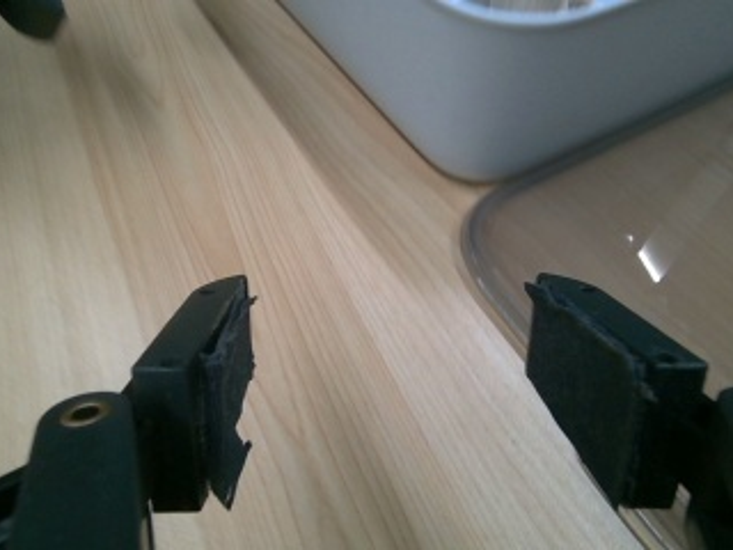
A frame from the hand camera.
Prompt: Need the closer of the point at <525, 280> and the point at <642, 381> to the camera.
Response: The point at <642, 381>

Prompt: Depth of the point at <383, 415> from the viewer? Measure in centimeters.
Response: About 16.9 cm

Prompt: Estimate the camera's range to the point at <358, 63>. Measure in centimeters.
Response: About 24.0 cm

